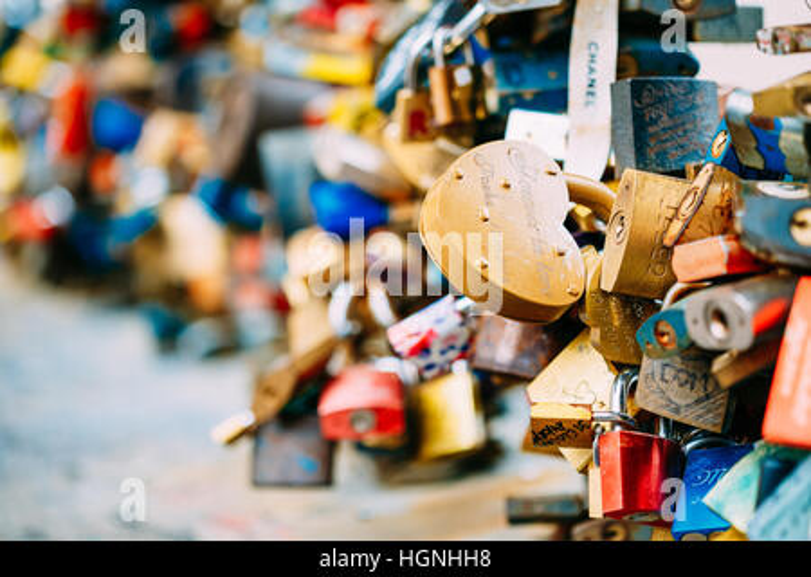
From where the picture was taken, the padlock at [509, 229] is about 450 mm away.
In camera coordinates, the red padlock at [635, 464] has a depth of 436 mm.
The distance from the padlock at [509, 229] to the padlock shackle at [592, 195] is 46 mm.
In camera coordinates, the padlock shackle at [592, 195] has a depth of 479 mm.
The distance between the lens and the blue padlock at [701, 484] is 440 mm.
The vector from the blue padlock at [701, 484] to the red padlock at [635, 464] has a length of 25 mm.
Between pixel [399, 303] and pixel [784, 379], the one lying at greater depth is pixel [399, 303].
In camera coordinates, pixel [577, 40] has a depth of 507 mm.
